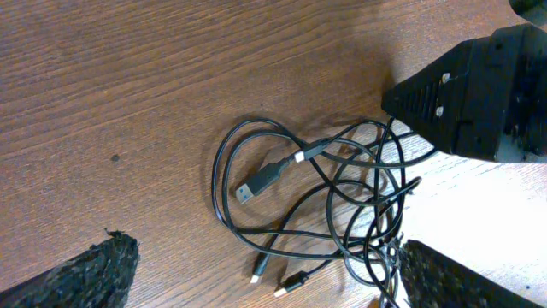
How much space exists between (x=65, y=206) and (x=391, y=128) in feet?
0.88

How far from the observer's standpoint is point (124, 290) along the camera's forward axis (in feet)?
0.29

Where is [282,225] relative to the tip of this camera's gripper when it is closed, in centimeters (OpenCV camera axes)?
(0.8, 2.6, 14.0)

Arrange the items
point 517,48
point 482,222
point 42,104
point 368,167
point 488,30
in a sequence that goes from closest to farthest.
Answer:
point 517,48
point 42,104
point 368,167
point 488,30
point 482,222

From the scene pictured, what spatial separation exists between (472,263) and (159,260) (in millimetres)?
306

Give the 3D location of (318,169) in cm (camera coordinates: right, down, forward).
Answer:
(3.7, 1.3, 23.6)

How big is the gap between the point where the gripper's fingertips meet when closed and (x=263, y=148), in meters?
0.14

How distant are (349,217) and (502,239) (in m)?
0.18

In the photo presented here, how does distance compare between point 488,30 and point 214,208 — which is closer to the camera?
point 214,208

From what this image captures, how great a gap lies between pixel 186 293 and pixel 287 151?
0.14 m

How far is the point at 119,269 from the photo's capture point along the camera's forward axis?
8.4 centimetres

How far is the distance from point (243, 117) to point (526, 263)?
346 millimetres

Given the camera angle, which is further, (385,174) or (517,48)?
(385,174)

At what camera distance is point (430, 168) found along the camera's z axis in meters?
0.26

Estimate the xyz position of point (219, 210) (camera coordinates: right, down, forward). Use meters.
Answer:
(-0.044, 0.044, 0.222)

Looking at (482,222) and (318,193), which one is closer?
(318,193)

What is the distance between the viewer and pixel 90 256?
7.5cm

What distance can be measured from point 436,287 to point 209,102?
183 mm

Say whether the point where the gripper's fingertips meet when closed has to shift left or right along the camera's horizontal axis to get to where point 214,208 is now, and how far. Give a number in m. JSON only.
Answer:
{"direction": "left", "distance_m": 0.046}

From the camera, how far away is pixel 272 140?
0.23m

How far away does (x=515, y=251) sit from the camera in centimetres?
29.7

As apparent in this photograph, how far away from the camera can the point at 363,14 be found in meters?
0.23

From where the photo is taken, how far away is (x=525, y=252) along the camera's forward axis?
300mm

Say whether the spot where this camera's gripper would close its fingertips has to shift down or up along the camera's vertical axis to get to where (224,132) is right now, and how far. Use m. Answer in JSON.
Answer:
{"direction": "up", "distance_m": 0.051}

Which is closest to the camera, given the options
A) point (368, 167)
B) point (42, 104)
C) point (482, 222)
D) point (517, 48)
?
point (517, 48)

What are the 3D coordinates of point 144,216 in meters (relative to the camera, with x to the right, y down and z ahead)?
(-0.099, 0.047, 0.210)

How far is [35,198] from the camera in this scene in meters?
0.19
